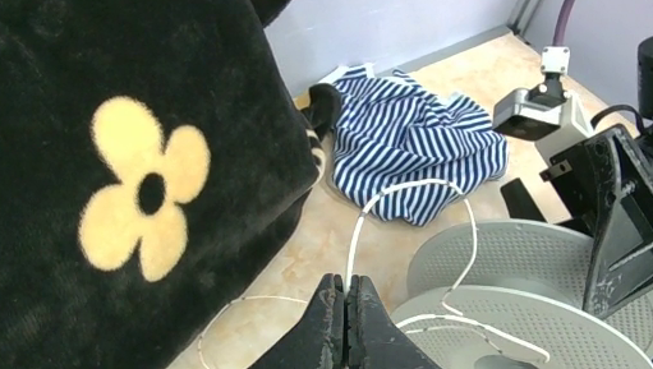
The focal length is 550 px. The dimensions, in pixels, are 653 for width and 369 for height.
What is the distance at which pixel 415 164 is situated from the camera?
609mm

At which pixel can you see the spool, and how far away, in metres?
[564, 353], 0.327 metres

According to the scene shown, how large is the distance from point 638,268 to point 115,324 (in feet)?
1.067

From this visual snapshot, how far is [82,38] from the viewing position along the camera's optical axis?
1.022 ft

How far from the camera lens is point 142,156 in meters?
0.323

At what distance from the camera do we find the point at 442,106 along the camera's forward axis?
0.683 metres

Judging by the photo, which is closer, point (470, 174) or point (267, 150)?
point (267, 150)

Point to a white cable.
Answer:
[408, 185]

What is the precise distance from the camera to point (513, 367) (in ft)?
1.197

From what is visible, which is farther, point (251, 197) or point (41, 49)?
point (251, 197)

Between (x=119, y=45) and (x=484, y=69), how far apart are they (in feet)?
2.075

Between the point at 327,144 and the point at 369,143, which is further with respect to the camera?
the point at 327,144

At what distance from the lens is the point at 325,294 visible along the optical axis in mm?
124

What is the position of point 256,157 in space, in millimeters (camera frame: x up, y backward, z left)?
(19, -412, 51)

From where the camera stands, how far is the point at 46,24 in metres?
0.303

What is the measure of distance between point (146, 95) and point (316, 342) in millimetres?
269

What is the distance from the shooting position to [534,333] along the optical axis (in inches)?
13.01

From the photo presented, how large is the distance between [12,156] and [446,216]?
0.455 meters

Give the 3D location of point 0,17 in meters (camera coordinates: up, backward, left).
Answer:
(0.086, -0.294, 0.168)
